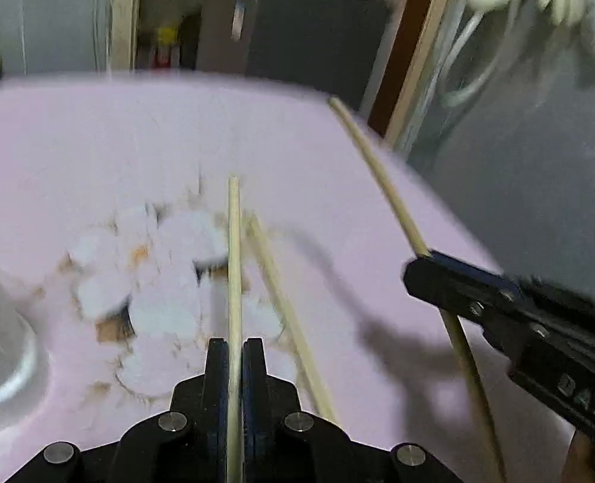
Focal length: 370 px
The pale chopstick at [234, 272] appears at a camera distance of 15.0 cm.
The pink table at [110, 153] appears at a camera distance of 26.0 cm.
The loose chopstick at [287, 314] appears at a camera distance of 20.2 cm.
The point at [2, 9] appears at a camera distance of 36.4 cm.
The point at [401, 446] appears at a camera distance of 7.1 cm.
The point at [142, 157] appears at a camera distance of 26.7 cm.
